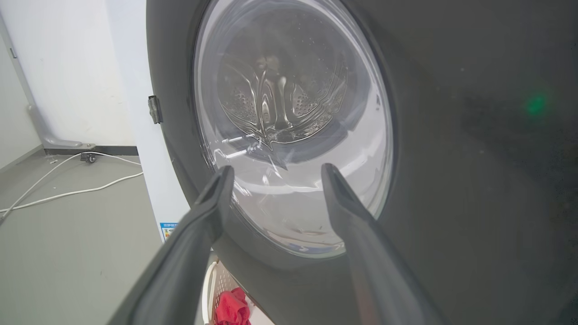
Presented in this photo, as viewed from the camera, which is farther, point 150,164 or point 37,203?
point 37,203

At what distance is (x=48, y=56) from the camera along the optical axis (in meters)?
0.809

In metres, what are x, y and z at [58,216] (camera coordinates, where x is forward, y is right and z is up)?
(0.720, -0.766, -0.203)

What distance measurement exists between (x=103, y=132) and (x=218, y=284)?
96.2 centimetres

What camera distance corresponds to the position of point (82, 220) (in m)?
0.715

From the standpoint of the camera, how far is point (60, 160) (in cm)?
98.2

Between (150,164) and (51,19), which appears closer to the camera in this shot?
(150,164)

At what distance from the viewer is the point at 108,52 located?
0.831 meters

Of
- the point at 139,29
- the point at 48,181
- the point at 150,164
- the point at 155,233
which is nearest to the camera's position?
the point at 139,29

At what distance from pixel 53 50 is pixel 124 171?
0.532 metres

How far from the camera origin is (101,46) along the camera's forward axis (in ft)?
2.697

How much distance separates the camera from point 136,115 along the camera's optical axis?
0.407 m

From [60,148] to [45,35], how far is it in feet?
1.583

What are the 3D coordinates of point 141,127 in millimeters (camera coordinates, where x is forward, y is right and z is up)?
(419, -275, 56)

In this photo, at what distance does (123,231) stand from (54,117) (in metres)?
0.683

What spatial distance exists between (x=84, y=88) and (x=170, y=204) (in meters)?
0.781

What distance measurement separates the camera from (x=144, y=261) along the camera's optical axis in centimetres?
61.2

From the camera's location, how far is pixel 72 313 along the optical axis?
48.3cm

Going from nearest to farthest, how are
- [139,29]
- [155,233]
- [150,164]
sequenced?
[139,29] → [150,164] → [155,233]

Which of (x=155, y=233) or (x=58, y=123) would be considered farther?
(x=58, y=123)

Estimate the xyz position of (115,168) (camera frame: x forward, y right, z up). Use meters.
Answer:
(0.976, -0.757, -0.055)

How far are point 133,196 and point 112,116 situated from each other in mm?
407

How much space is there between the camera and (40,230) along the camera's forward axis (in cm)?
66.4
